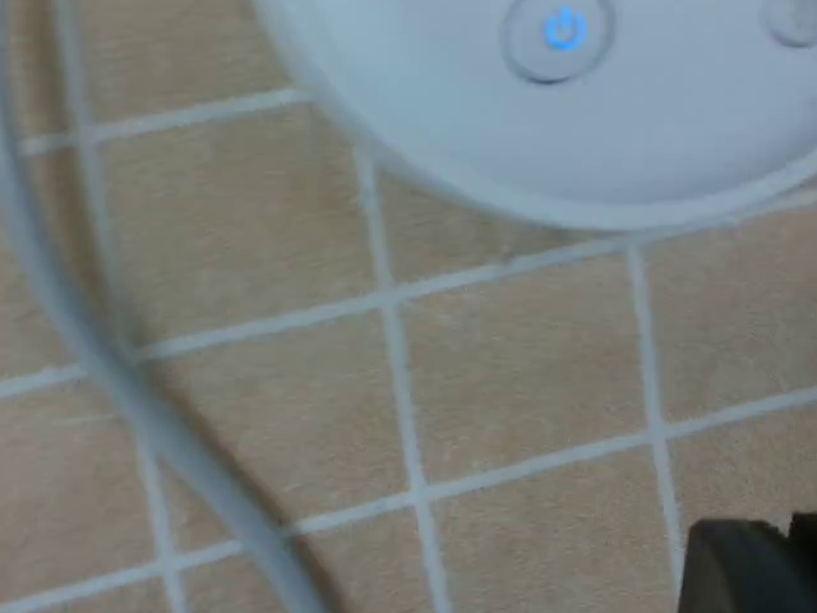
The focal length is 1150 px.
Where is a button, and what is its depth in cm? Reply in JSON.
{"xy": [561, 17], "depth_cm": 19.9}
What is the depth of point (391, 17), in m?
0.195
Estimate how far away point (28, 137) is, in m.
0.214
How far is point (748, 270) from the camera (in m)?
0.244
